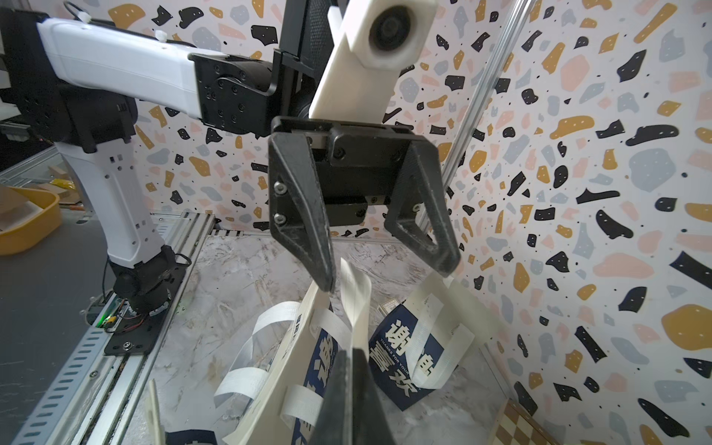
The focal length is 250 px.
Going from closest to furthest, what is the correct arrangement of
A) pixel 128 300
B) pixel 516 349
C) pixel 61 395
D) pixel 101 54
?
pixel 101 54 → pixel 61 395 → pixel 128 300 → pixel 516 349

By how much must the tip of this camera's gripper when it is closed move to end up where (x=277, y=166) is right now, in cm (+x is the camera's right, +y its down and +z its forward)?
(-4.1, -7.9, 4.4)

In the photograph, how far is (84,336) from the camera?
1.487 feet

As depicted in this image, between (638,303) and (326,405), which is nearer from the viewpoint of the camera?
(326,405)

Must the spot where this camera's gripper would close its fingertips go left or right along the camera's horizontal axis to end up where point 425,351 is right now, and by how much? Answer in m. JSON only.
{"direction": "right", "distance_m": 0.123}

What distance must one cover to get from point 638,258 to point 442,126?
0.51m

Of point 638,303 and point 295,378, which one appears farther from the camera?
point 638,303

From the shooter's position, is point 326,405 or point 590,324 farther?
point 590,324

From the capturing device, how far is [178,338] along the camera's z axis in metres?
0.49

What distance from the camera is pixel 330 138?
0.15 metres

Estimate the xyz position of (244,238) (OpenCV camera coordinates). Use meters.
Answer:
(-0.313, 0.047, 0.735)

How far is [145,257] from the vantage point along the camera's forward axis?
438 millimetres

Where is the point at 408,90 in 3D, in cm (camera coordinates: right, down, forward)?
(15.8, -33.5, 68.3)

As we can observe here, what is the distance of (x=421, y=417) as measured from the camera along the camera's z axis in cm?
47.5

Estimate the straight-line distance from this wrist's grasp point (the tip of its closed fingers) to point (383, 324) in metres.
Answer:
0.39

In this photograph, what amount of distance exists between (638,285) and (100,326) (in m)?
0.94

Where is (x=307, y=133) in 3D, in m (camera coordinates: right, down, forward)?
(-0.026, -0.050, 0.152)

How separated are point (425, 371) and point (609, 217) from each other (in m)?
0.40

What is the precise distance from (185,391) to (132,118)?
0.41m

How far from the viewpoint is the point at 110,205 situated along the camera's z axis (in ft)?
1.21

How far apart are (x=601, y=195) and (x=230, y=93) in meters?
0.60

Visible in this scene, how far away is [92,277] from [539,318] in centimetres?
97.0

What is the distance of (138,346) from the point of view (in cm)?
45.4

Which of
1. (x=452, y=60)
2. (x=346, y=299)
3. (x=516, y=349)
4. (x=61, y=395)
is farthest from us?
(x=452, y=60)

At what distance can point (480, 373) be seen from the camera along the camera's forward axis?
573 millimetres

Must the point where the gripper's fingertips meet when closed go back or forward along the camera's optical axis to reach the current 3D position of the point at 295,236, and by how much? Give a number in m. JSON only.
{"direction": "forward", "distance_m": 0.061}

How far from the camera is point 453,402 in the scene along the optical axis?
509 millimetres
